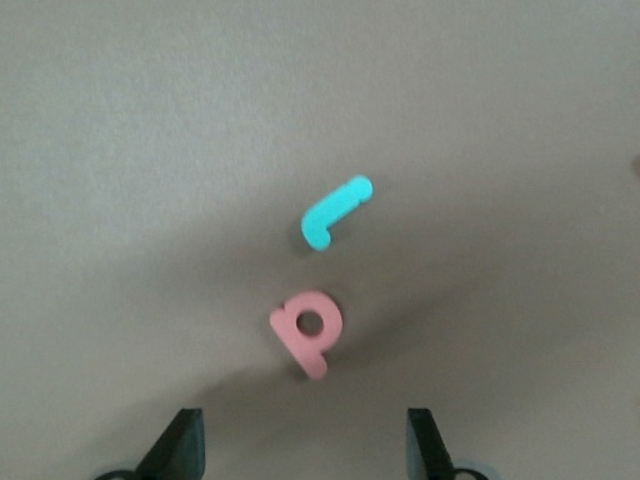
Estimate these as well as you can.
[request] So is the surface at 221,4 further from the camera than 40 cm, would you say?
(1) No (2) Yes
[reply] 1
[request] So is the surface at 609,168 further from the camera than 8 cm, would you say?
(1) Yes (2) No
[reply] 1
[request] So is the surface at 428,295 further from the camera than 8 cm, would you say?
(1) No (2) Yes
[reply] 2
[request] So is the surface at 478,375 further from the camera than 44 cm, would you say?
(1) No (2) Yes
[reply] 1
